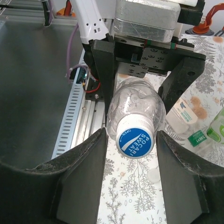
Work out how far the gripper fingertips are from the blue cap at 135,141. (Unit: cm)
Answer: 1.3cm
